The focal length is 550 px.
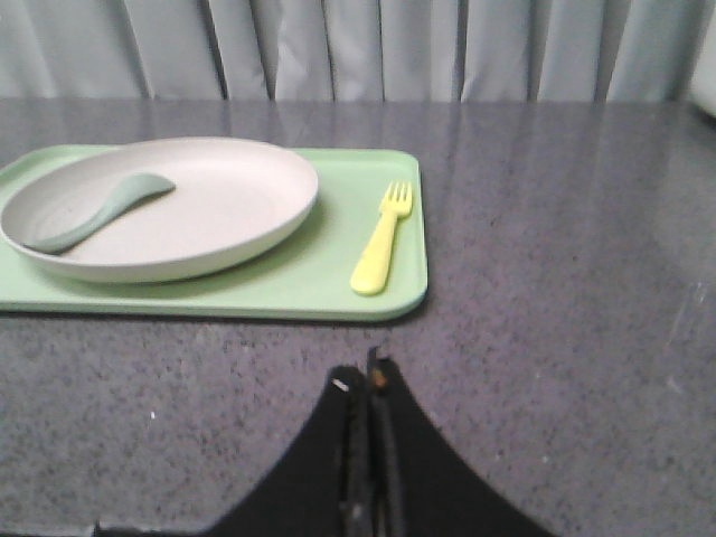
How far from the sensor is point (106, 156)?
484 mm

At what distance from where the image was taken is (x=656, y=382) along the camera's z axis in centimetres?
27.8

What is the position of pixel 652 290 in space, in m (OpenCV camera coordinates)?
(0.186, 0.022, 0.347)

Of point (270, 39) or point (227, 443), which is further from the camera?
point (270, 39)

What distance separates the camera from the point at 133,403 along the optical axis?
0.892ft

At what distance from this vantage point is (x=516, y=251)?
0.391 metres

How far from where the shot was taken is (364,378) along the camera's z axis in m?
0.105

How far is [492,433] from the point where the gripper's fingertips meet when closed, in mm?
156

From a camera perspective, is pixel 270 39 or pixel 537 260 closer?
pixel 537 260

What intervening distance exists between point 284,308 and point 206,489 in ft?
0.367

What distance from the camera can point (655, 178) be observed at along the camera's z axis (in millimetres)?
496

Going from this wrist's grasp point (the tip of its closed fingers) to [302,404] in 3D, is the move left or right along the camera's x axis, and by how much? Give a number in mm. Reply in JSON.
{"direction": "left", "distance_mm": 28}

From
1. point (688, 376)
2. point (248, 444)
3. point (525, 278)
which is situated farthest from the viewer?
point (525, 278)

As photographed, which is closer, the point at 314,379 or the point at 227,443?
the point at 227,443

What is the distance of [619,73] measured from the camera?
0.706 meters

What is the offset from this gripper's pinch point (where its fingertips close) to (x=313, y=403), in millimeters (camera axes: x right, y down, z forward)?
(-23, 40, 152)

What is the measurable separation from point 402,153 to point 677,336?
29.2 centimetres

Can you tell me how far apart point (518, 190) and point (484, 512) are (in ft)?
1.453

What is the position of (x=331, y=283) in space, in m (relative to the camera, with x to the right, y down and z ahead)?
(-0.015, 0.018, 0.357)

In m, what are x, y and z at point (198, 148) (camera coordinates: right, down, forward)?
(-0.144, -0.099, 0.510)

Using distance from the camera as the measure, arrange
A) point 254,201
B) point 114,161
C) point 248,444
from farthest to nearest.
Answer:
point 114,161
point 254,201
point 248,444

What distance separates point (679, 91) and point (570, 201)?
1.280ft

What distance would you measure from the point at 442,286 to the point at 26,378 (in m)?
0.240

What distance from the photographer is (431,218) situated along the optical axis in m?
0.437

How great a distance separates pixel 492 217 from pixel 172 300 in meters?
0.248

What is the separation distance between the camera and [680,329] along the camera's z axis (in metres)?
0.313

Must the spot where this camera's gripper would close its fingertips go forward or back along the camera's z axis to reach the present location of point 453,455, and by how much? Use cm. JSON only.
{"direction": "back", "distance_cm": 3.8}
